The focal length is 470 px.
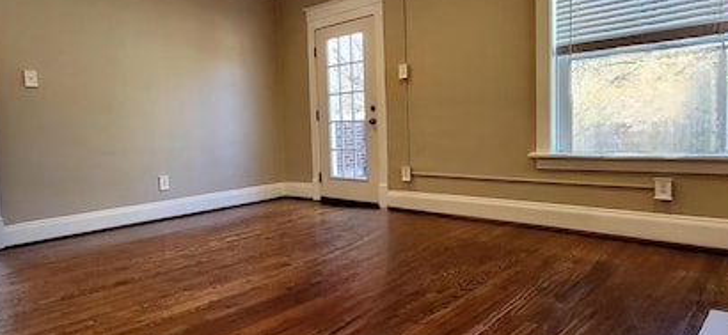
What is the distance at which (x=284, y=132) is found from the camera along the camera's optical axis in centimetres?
513

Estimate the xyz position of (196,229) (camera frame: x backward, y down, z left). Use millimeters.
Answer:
(-3638, 484, 1331)

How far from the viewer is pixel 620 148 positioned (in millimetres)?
3061

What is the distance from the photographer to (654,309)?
199 cm

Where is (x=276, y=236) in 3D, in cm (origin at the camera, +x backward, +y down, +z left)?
(-335, 49, 64)

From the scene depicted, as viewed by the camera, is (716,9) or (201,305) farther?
(716,9)

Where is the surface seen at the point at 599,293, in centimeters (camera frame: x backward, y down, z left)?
(-218, 54, -101)

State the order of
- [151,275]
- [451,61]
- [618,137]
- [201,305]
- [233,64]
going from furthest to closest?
[233,64]
[451,61]
[618,137]
[151,275]
[201,305]

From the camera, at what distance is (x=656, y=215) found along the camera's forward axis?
2953mm

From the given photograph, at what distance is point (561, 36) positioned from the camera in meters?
3.17

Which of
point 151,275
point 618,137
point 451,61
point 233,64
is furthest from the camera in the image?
point 233,64

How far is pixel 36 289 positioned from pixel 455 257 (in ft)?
7.30

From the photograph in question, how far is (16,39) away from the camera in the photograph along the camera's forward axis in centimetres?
320

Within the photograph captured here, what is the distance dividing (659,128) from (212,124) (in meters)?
3.58

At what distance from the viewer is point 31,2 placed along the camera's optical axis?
10.7ft

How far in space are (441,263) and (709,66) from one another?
1.84 meters

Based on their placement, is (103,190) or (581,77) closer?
(581,77)

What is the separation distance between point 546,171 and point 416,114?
1143 millimetres

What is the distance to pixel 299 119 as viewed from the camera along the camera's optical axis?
497 centimetres

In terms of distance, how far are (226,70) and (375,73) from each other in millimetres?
1519

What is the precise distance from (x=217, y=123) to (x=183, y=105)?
0.39 m

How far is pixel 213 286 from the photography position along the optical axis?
92.0 inches

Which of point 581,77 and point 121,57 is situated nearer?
point 581,77
